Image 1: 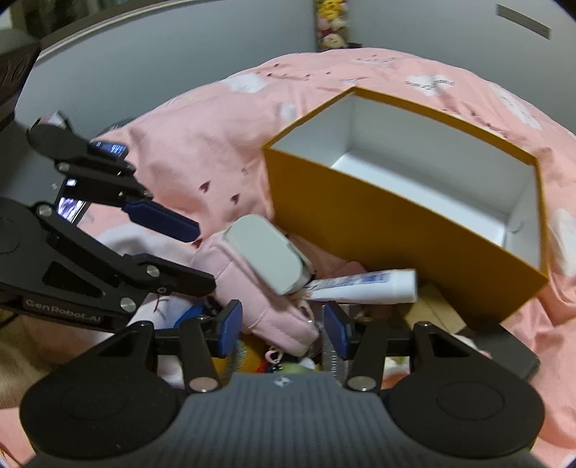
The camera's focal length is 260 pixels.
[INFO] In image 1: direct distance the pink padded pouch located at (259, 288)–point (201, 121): 24.0 cm
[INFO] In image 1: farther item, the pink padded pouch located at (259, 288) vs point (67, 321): The pink padded pouch located at (259, 288)
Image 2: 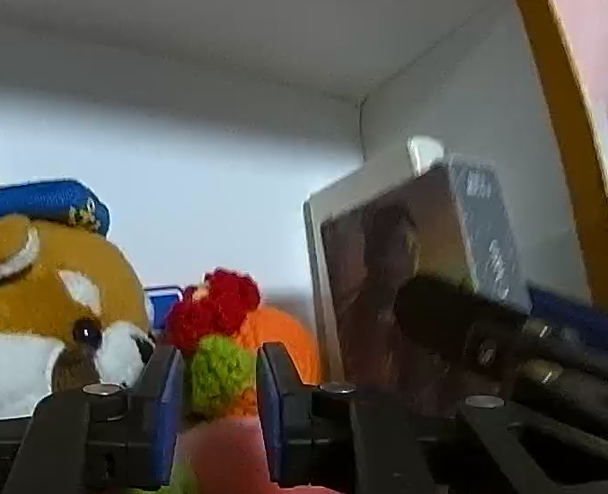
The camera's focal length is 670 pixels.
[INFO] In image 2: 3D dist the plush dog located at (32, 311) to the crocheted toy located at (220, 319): 6.6 cm
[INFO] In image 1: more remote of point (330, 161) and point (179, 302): Point (330, 161)
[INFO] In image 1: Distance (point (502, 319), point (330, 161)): 32.7 cm
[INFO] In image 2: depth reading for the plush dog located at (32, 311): 14.5 cm
